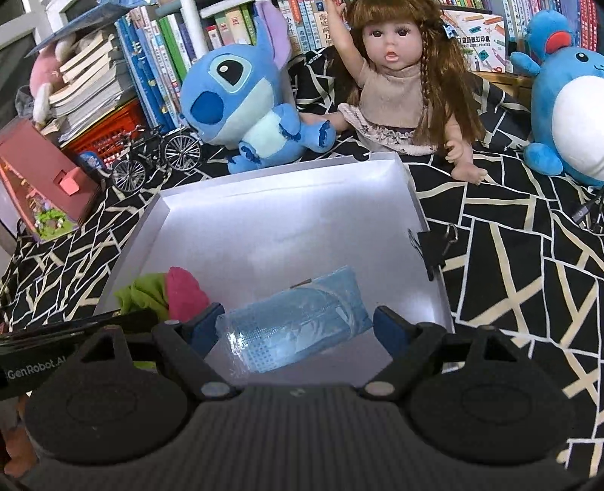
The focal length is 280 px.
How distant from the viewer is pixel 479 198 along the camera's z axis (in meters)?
0.252

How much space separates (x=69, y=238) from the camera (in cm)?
39.9

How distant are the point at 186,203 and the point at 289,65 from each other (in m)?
0.242

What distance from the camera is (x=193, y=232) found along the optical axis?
305 mm

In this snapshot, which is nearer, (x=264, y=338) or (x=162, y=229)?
(x=264, y=338)

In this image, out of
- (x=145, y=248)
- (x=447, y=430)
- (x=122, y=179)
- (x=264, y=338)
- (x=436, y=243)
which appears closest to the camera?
(x=447, y=430)

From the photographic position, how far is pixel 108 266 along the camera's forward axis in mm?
306

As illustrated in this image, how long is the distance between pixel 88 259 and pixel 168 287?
0.850 ft

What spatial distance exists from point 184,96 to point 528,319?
1.395ft

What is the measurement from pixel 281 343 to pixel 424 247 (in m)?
0.129

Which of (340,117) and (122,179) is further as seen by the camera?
(122,179)

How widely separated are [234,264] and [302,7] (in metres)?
0.366

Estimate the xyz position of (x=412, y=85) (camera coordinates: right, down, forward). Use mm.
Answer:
(129, -176, 266)

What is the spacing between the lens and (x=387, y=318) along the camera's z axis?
11.2 centimetres

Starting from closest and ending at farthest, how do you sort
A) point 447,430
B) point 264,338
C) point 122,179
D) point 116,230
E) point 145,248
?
point 447,430
point 264,338
point 145,248
point 116,230
point 122,179

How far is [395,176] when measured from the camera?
271mm

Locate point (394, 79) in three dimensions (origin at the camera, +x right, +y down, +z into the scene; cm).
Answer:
(10.8, -18.2, 26.8)

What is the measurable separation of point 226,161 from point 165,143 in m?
0.112

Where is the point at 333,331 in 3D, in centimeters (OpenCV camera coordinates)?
(1.6, 4.2, 12.5)

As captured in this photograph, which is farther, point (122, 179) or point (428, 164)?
point (122, 179)

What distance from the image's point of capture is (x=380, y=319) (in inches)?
4.60

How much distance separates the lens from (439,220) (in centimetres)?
24.6

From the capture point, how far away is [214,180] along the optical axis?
0.318m
